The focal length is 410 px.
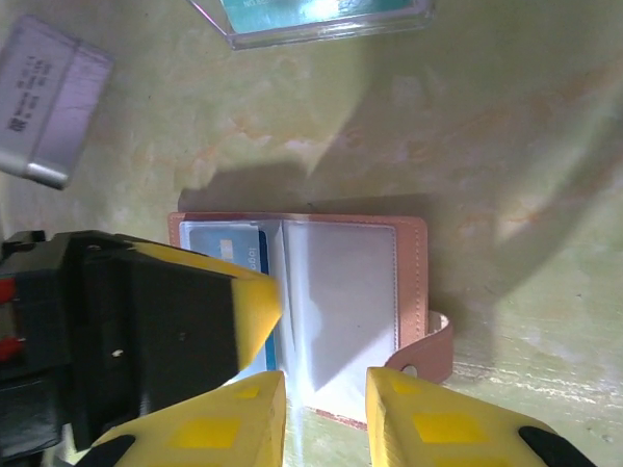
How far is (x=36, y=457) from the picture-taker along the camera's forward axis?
99 millimetres

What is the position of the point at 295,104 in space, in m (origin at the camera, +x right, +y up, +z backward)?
(-0.008, 0.064, -0.201)

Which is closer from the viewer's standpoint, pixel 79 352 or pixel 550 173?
pixel 79 352

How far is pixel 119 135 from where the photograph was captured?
10.51 inches

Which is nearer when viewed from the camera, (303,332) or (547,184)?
(547,184)

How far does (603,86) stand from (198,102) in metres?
0.193

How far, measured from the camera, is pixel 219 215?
22.9 cm

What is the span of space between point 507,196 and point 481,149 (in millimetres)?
22

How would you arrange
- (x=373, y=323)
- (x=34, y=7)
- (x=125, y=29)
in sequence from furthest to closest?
(x=34, y=7) > (x=125, y=29) > (x=373, y=323)

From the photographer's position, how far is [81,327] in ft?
0.406

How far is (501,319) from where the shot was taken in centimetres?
16.9

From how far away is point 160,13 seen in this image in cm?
23.5

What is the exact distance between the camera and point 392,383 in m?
0.081

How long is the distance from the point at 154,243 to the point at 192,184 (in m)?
0.084

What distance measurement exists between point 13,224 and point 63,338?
31.7 centimetres

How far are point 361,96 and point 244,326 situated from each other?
4.48 inches

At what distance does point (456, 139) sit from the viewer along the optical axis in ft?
0.551

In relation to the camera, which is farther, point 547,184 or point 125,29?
point 125,29

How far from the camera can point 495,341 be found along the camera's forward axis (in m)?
0.172

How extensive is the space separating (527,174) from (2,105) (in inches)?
6.82

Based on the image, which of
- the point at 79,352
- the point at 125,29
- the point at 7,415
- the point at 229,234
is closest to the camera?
the point at 7,415

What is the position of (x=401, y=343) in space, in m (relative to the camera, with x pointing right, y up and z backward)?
(0.040, -0.048, -0.177)

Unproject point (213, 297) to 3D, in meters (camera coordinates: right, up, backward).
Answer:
(-0.033, -0.022, -0.138)
